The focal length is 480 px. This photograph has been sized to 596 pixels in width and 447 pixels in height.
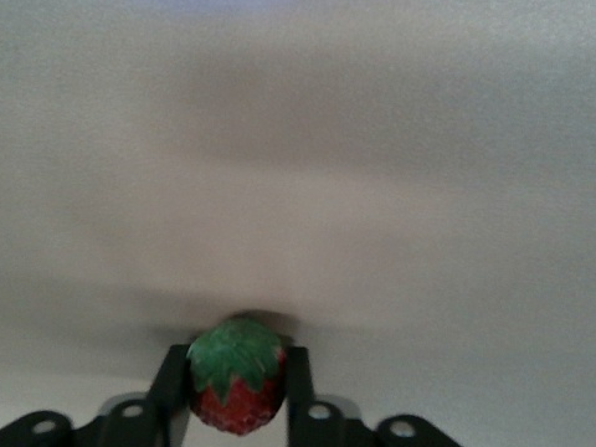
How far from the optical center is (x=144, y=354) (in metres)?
0.163

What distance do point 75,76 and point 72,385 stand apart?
0.108 meters

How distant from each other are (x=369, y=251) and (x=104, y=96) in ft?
0.290

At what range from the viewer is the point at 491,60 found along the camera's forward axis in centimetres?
12.6

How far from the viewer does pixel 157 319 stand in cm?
15.7

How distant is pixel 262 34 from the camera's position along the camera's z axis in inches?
4.75

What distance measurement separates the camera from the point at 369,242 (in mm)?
147

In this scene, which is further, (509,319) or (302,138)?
(509,319)

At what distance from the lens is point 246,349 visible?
0.465 ft

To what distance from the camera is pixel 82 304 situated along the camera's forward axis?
15.4cm

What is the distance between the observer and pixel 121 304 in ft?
0.506

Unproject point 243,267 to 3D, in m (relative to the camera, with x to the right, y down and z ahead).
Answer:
(-0.017, 0.014, 0.150)

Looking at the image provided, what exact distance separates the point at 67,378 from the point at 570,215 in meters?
0.172

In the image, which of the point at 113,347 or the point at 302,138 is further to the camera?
the point at 113,347

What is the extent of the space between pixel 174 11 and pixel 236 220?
60 millimetres

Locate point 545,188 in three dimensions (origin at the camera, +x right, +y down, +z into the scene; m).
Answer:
(0.071, -0.010, 0.141)

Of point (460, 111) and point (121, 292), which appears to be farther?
point (121, 292)

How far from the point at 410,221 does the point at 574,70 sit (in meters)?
0.058

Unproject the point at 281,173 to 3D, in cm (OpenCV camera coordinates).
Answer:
(-0.5, -1.4, 13.7)

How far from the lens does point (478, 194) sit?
0.142 metres

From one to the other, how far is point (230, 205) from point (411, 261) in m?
0.058
